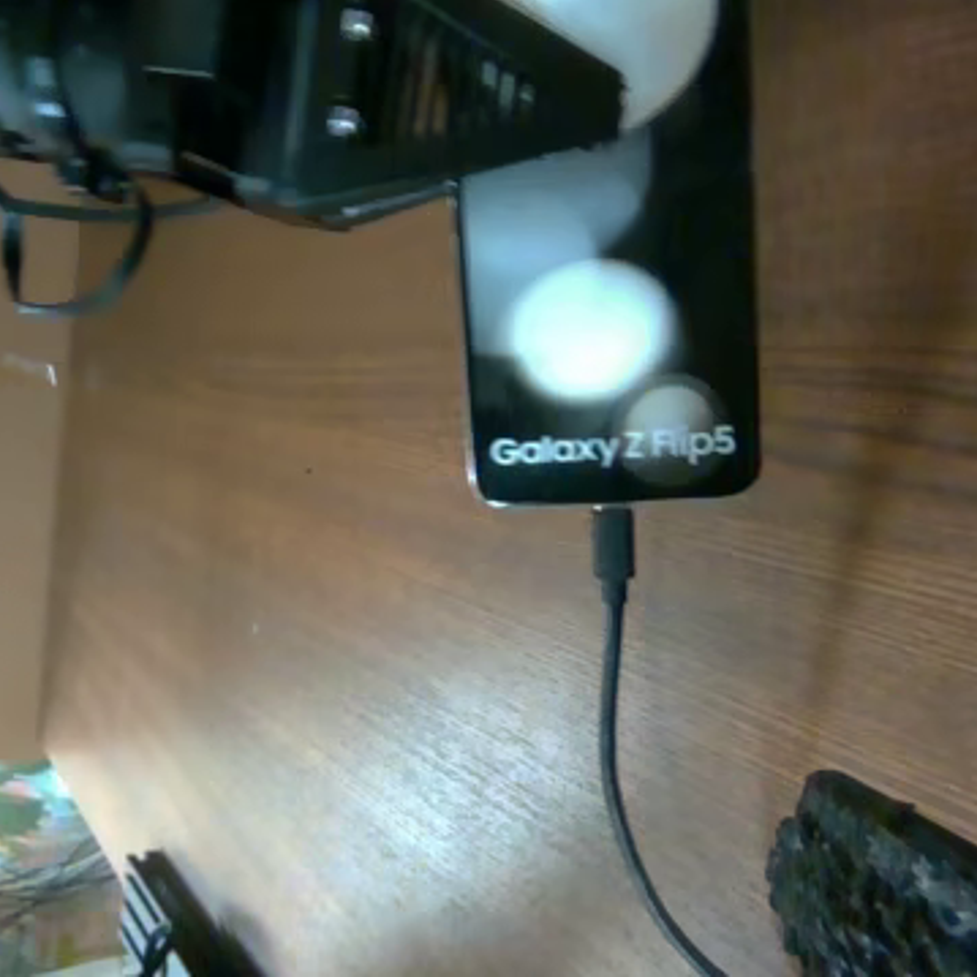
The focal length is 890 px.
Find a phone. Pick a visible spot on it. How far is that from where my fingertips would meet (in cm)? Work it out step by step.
Where the fingertips would meet: pixel (373, 808), depth ≈ 9.5 cm
Phone: pixel (616, 270), depth ≈ 21.0 cm
Ahead = object depth − fingertip depth = 21.0 − 9.5 = 11.5 cm
Right of the fingertips ≈ 5.7 cm
Down from the fingertips ≈ -8.6 cm
Straight-line distance = √(ahead² + right² + down²) = √(11.5² + 5.7² + (-8.6)²) = 15.4 cm
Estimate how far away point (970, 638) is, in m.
0.20
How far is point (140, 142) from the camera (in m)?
0.19
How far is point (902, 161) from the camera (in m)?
0.21
